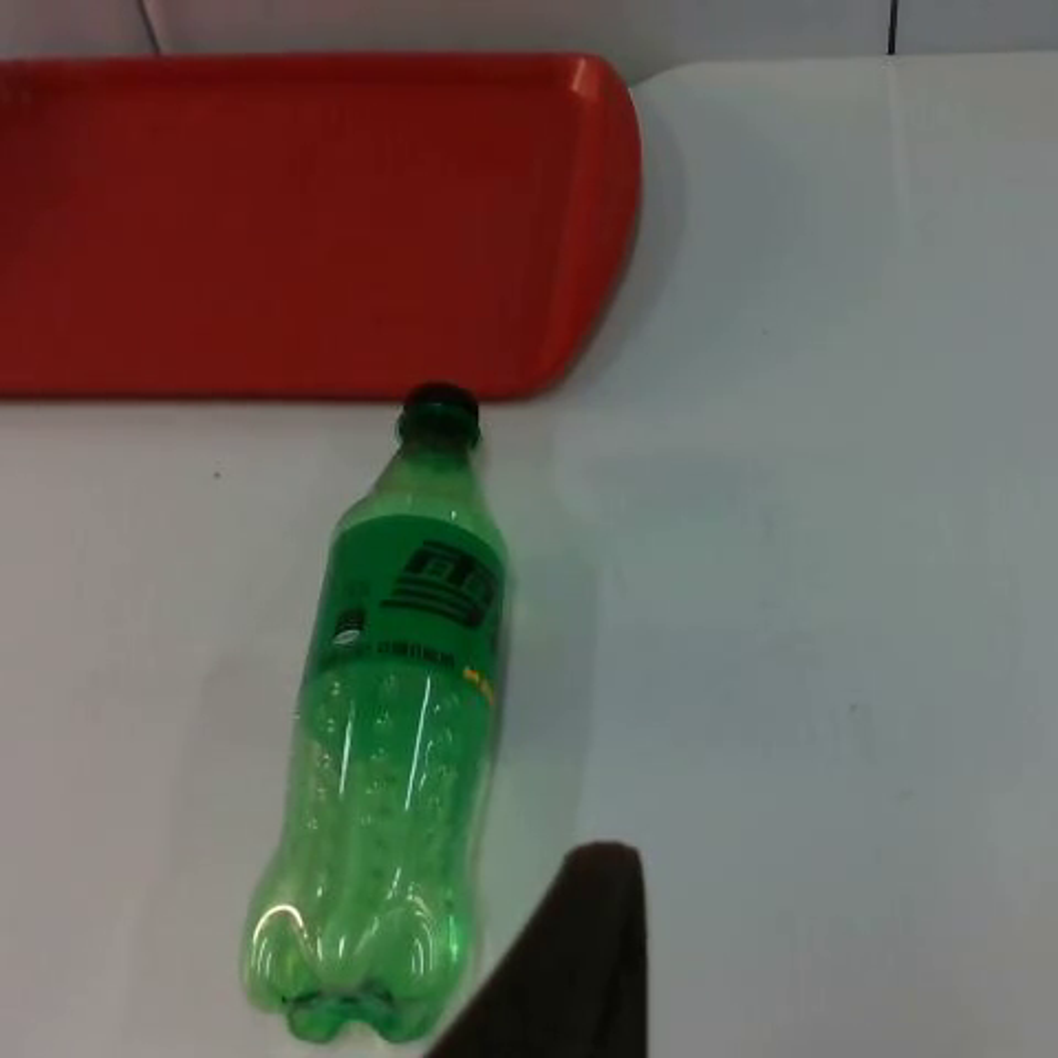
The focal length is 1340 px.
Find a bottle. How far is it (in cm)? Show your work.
Location: (360, 909)
Edge pixels: (300, 695), (491, 738)
Size in the image = √((491 - 300)² + (738 - 695)²) = 196 px
True size ≈ 6.0 cm
Distance from the camera = focal length × true size / size in the image = 1340 × 6.0 / 196 = 41.0 cm
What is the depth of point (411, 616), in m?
0.43
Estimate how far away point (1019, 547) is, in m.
0.51
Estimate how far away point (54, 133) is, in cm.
70.1
